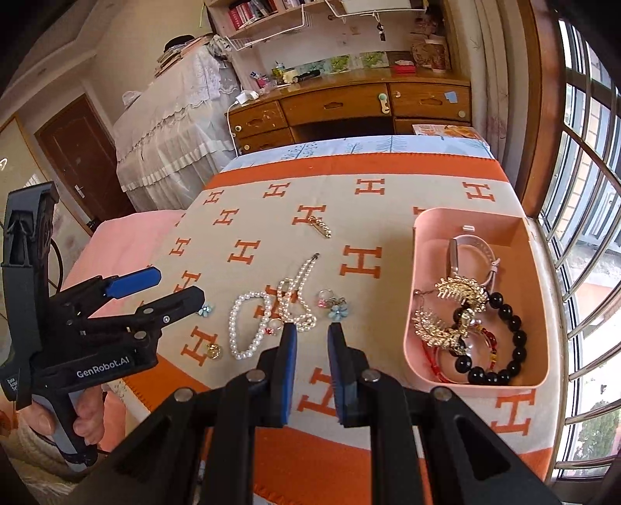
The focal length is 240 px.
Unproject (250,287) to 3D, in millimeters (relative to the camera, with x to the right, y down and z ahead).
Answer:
(-77, 25, 294)

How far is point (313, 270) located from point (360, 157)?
26.8cm

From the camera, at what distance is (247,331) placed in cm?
25.4

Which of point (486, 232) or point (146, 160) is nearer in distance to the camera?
point (486, 232)

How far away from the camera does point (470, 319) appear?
0.517 ft

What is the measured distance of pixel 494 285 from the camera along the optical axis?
193 mm

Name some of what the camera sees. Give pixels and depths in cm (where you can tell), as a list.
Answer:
- barred window [582,194]
- gold clip [320,226]: 31.9 cm
- black bead bracelet [509,342]
- pink tray [423,249]: 24.6 cm
- gold coin charm [214,350]: 24.6 cm
- watch [472,253]: 22.4 cm

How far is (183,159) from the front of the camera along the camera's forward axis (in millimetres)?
1228

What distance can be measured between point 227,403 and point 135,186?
2.360 m

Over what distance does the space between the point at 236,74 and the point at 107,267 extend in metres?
1.283

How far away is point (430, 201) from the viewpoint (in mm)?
294

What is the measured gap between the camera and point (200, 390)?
0.222 metres

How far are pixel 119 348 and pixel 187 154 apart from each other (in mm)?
1482

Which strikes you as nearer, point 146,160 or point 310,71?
point 310,71

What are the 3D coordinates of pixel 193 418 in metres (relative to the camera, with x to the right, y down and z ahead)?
(-0.037, 0.047, 0.057)

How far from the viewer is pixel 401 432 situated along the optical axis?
0.050 metres

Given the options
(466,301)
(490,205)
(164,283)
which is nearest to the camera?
(466,301)

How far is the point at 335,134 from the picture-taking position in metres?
1.006
